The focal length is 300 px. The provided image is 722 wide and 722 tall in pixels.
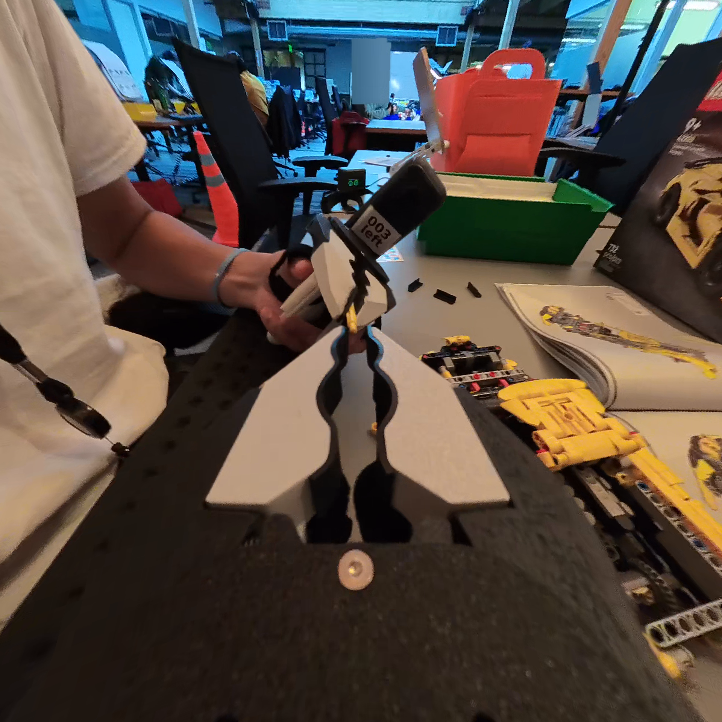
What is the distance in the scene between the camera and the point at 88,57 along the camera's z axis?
0.854 ft

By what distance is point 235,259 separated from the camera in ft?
1.082

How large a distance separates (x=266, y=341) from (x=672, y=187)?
0.576 meters

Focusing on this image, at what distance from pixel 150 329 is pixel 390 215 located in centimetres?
35.1

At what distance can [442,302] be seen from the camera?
16.87 inches

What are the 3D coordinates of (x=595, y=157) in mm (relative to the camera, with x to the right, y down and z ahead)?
(691, -600, 894)

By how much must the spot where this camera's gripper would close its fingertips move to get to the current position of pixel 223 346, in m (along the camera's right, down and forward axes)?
(-0.136, 0.001, 0.148)

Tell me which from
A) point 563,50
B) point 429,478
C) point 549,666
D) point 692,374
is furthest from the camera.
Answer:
point 563,50

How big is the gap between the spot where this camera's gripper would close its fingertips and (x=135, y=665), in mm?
128

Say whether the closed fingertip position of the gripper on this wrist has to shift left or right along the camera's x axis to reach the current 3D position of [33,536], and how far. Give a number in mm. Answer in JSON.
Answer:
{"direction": "left", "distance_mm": 196}

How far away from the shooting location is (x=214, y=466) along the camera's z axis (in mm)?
71

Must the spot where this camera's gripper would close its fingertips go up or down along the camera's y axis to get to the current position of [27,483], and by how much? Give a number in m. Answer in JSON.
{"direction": "down", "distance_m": 0.088}

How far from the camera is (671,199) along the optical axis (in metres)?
0.415

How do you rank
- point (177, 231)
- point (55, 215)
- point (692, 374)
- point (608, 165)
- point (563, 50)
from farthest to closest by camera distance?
point (563, 50)
point (608, 165)
point (177, 231)
point (692, 374)
point (55, 215)

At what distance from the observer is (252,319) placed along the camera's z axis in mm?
336

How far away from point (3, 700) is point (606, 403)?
15.82 inches

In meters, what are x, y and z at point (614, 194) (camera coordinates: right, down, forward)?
(0.864, -0.565, 1.032)

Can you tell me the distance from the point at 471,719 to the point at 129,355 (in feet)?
1.188

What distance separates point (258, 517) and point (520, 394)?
0.634 feet

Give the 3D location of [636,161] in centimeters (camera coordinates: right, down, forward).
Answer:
(89.6, -64.8, 98.6)

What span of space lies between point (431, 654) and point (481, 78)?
3.757ft

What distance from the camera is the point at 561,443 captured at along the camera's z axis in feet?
0.574

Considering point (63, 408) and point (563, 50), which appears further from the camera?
point (563, 50)

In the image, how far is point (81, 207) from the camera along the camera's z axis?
0.309 m

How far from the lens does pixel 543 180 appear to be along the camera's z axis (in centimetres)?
62.5

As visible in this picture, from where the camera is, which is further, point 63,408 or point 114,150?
point 114,150

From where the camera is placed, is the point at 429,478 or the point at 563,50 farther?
the point at 563,50
